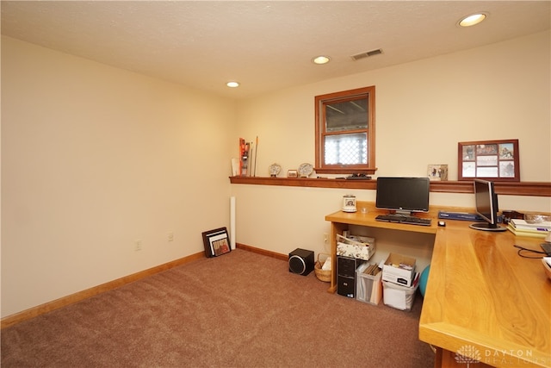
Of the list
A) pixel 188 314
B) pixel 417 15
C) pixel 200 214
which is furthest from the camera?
pixel 200 214

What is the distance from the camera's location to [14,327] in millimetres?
2045

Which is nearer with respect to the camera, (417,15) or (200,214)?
(417,15)

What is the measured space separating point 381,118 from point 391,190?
827mm

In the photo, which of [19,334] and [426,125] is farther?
[426,125]

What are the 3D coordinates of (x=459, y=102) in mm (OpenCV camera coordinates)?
(1747, -777, 2385)

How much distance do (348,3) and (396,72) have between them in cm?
128

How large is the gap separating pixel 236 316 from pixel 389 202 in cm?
181

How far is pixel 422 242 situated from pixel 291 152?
1.88 metres

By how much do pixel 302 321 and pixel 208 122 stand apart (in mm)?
2854

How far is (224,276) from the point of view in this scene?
297 cm

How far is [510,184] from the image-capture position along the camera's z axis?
2.15m

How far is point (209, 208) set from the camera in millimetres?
3754

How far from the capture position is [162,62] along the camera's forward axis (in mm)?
2570

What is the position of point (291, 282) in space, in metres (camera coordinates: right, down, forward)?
(0.18, 1.10, 2.81)

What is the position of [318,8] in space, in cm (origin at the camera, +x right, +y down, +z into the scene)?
(29, -121, 172)

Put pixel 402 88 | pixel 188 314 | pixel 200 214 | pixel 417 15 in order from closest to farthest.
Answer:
1. pixel 417 15
2. pixel 188 314
3. pixel 402 88
4. pixel 200 214

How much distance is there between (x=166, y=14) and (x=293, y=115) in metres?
1.96

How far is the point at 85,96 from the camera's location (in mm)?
2469

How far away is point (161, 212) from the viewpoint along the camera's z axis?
3154mm

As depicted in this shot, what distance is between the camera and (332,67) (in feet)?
9.01

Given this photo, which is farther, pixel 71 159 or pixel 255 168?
pixel 255 168

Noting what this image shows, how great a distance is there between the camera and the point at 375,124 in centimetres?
282
